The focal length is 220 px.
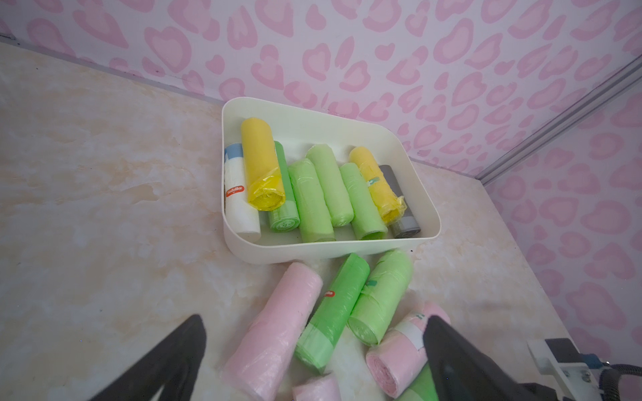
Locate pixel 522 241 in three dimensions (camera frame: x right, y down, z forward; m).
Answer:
(0.588, 0.110, 0.632)

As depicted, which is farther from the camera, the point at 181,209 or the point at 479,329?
the point at 479,329

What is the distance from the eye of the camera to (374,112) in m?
0.533

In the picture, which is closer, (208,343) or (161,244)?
(208,343)

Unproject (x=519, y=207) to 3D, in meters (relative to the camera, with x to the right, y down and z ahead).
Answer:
(0.596, 0.021, 0.649)

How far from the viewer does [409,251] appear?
43.1cm

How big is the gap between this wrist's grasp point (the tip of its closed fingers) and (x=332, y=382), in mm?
190

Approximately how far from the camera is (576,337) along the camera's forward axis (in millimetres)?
512

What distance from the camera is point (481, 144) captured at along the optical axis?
0.635 meters

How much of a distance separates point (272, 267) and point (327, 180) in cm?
15.8

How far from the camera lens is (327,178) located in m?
0.383

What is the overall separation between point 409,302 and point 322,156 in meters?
0.274

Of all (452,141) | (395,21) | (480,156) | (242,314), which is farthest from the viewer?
(480,156)

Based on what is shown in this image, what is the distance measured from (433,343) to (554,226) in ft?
2.468

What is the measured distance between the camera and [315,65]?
1.457 feet

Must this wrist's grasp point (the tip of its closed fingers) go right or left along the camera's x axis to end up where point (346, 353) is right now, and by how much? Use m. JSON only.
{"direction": "right", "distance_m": 0.042}

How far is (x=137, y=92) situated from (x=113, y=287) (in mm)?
320

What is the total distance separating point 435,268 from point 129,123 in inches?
23.09

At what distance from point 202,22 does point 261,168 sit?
28.2 cm

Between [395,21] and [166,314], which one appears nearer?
[166,314]

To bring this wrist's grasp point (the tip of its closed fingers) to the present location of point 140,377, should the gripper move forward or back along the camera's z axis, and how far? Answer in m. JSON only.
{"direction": "back", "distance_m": 0.031}

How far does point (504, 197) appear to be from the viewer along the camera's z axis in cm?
68.8

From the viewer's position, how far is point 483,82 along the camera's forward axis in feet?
1.620

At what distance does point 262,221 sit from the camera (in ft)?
1.142

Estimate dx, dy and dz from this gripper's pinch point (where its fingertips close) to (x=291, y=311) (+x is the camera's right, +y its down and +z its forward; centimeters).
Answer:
(-2.6, 6.9, 16.1)

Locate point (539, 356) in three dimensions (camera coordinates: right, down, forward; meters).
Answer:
(0.277, 0.180, 0.275)

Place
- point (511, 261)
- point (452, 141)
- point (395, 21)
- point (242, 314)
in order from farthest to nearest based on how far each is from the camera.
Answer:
1. point (452, 141)
2. point (511, 261)
3. point (395, 21)
4. point (242, 314)
